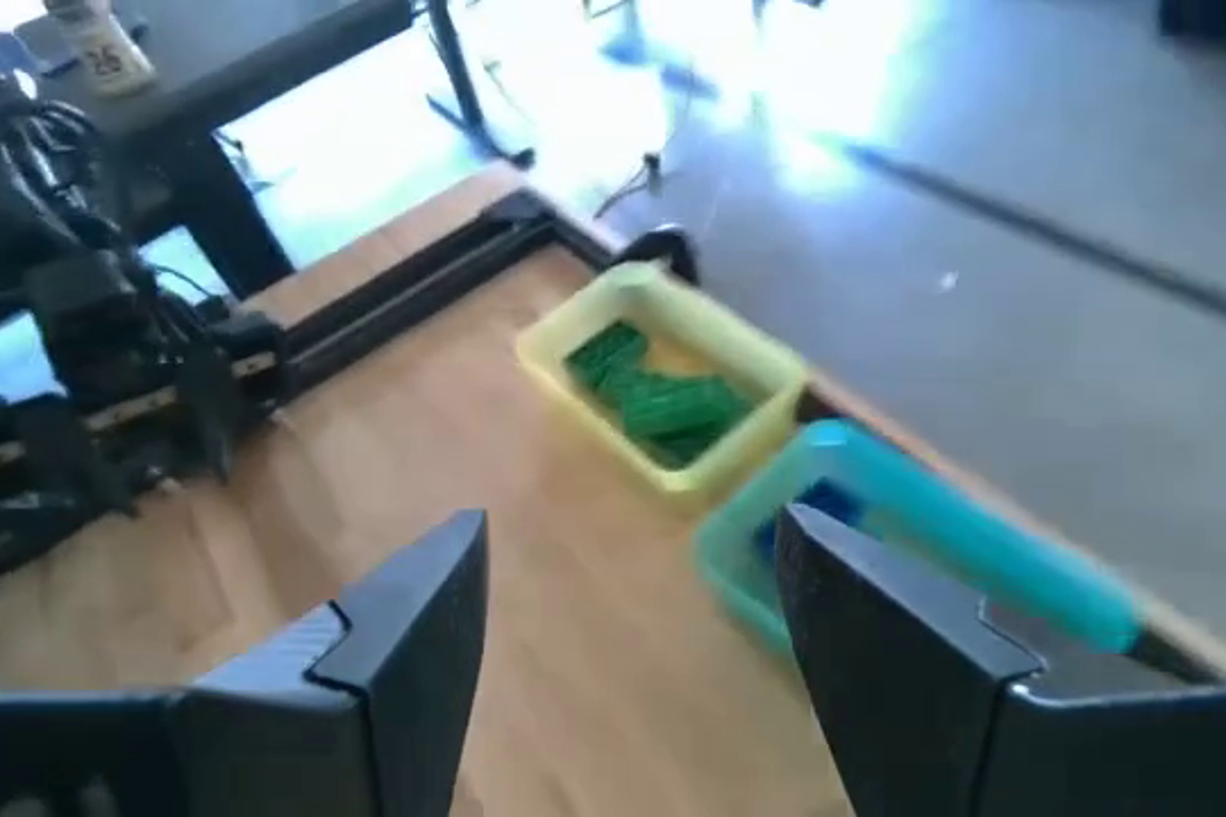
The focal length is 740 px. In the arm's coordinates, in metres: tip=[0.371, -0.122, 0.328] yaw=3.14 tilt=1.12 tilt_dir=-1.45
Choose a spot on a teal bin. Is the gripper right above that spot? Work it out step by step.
Teal bin: at (1034, 575)
Going straight down, the gripper lands: below the image
Error right in the image ~ 0.170 m
Error up in the image ~ 0.141 m
Image right, in the arm's axes = (cos(yaw), sin(yaw)) = (cos(3.14), sin(3.14)) = (-1.000, 0.002)
Image up, in the arm's axes = (-sin(yaw), cos(yaw)) = (-0.002, -1.000)
Move = error right * image right + error up * image up = 0.170 * (-1.000, 0.002) + 0.141 * (-0.002, -1.000) = (-0.170, -0.141) m
Target = tip + move = (0.371, -0.122) + (-0.170, -0.141) = (0.201, -0.263) m
Distance to move = sqrt((-0.170)**2 + (-0.141)**2) = 0.221 m
Lined up (within 0.02 m)? 0.221 >= 0.02, so no
